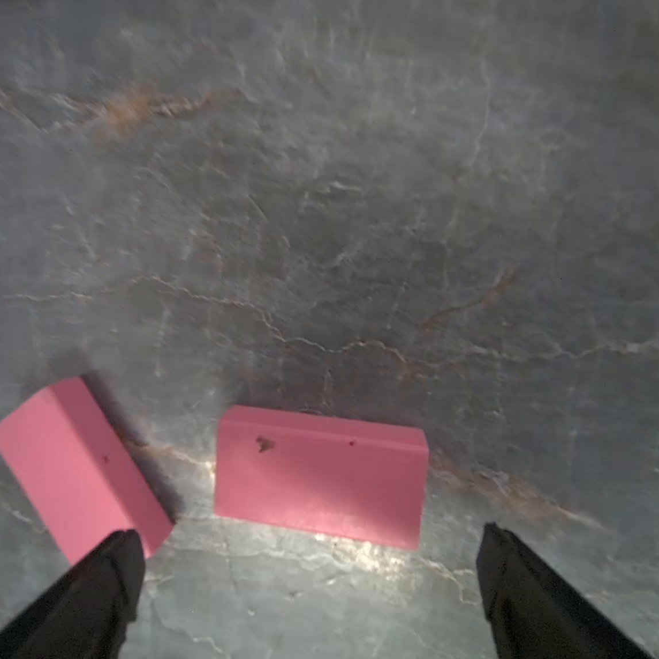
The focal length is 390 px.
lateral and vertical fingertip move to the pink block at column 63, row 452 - left by 0.076 metres, then up by 0.004 metres
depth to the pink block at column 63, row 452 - 0.121 metres
